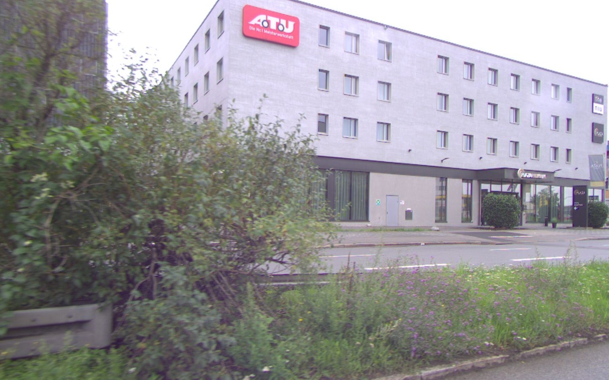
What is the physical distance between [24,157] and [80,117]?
1.62ft

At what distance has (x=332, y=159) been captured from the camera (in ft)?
101

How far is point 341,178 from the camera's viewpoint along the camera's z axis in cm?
5641

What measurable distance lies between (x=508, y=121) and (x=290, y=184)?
139ft

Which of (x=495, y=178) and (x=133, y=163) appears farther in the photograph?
(x=495, y=178)

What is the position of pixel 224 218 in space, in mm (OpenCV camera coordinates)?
(-669, 229, 3370)

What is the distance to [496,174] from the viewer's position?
3673 centimetres

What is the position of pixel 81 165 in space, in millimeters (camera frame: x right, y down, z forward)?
(-1510, -161, 2700)

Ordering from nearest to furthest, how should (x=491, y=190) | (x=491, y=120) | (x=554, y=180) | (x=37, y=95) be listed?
(x=37, y=95) < (x=491, y=190) < (x=491, y=120) < (x=554, y=180)

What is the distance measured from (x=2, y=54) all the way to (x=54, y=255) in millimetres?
1458

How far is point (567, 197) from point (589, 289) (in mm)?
37218

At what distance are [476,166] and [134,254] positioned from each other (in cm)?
3955

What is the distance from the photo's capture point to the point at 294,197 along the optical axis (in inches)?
161

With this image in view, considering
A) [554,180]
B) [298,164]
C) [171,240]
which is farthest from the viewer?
[554,180]

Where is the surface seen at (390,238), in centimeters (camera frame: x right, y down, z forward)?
(417, 231, 2038)

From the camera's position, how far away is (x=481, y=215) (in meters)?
33.8

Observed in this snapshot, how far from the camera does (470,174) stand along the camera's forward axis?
38.3m

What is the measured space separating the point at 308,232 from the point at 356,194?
179 ft

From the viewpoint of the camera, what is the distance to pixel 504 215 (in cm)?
3251

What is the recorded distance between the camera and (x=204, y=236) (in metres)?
3.06

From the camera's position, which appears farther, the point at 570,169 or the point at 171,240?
the point at 570,169

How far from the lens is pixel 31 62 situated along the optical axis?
2.98 m

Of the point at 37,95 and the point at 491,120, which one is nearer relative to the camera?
the point at 37,95
